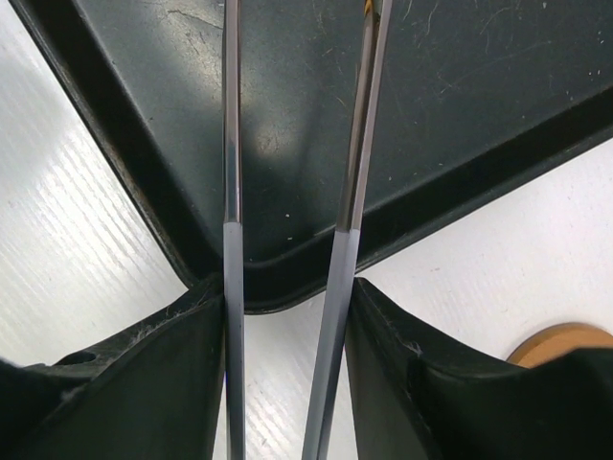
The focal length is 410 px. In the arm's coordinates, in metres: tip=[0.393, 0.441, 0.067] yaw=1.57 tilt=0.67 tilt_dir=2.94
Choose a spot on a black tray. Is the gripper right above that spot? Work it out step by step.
Black tray: pixel (521, 79)
Going straight down, the gripper lands at: (272, 244)
Gap right in the picture ≈ 0.122 m
Gap up in the picture ≈ 0.078 m
Picture right, in the arm's axes = (cos(yaw), sin(yaw)) = (cos(1.57), sin(1.57)) = (0.001, 1.000)
Picture up, in the arm's axes = (-sin(yaw), cos(yaw)) = (-1.000, 0.001)
Move = gap right × picture right + gap up × picture up = 0.122 × (0.001, 1.000) + 0.078 × (-1.000, 0.001) = (-0.078, 0.122) m
Goal = tip + move = (0.393, 0.441) + (-0.078, 0.122) = (0.315, 0.563) m
Length of the move = √((-0.078)² + 0.122²) = 0.145 m
Lined up (within 0.02 m)? 0.145 ≥ 0.02, so no
